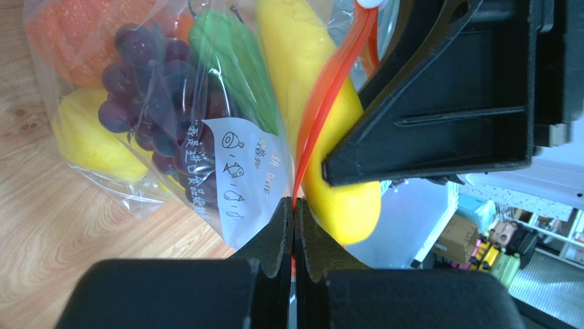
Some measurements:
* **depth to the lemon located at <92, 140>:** 22.7 cm
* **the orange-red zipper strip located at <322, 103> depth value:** 13.2 cm
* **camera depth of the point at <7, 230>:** 22.9 cm
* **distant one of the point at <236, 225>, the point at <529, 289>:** the point at <529, 289>
